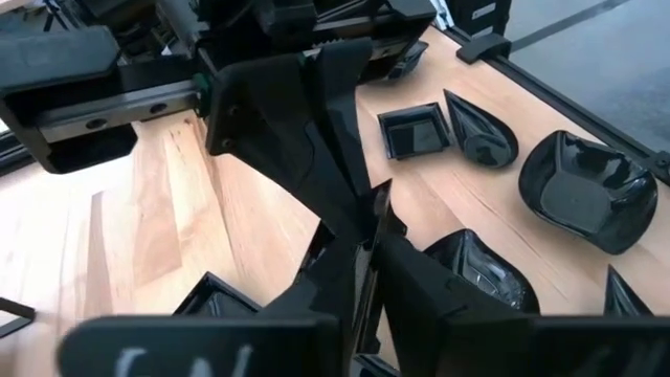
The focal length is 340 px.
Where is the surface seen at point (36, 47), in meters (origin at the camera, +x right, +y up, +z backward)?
(-0.082, 0.039, -0.092)

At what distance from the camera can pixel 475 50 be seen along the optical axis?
0.40m

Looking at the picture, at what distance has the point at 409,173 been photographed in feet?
1.05

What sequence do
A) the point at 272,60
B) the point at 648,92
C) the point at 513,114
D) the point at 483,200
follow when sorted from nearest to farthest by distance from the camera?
1. the point at 272,60
2. the point at 483,200
3. the point at 513,114
4. the point at 648,92

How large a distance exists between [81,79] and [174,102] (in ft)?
0.10

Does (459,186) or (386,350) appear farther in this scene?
(459,186)

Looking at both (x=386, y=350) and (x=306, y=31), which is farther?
(x=386, y=350)

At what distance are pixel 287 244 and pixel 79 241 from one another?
0.23 m

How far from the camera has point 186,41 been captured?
12.9cm

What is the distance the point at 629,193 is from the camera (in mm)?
240

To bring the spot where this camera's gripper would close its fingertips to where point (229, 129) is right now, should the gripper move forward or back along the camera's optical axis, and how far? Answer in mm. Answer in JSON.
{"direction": "forward", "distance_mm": 29}

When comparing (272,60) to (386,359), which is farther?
(386,359)

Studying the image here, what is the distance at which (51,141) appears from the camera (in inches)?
4.34

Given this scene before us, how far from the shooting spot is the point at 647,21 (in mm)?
1453

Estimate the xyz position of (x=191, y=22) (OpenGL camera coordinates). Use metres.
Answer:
(-0.056, 0.064, -0.128)

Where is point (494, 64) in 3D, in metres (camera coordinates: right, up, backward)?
(0.183, 0.148, -0.392)

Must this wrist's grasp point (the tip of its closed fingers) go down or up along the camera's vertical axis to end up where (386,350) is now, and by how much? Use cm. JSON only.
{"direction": "down", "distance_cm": 8.9}

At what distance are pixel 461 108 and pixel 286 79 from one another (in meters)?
0.25

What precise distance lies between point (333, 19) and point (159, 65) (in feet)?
0.25

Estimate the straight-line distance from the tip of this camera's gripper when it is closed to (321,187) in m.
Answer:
0.04

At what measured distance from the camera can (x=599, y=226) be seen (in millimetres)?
230

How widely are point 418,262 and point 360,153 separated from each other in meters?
0.07

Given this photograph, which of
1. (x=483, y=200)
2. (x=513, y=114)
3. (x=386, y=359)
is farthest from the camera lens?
(x=513, y=114)

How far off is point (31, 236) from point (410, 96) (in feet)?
1.47

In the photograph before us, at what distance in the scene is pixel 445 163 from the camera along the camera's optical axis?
31.8 centimetres

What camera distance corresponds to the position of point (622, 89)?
1.25m

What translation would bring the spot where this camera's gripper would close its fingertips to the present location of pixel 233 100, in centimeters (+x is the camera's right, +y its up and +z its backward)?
(-4.8, 5.2, -1.3)
